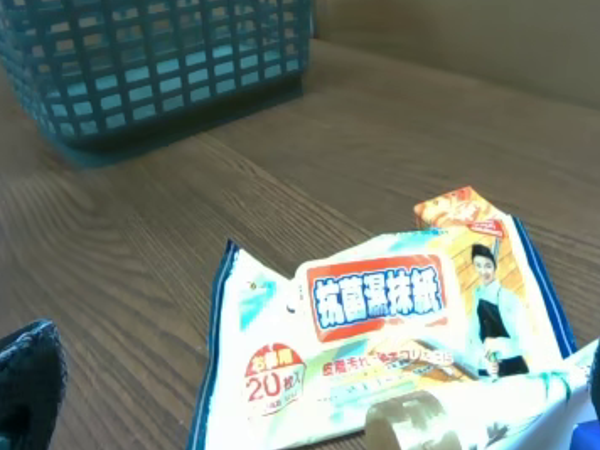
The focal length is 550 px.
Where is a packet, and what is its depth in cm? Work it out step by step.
Location: (342, 337)
Opposite edges: (209, 354), (557, 302)
Apparent size = √((557 - 209)² + (354 - 302)²) = 352 px
Actual size ≈ 20.8 cm
Depth = focal length · actual size / apparent size = 550 · 20.8 / 352 = 32.5 cm
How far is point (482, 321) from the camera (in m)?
0.310
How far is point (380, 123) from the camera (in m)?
0.671
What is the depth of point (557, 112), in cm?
66.1
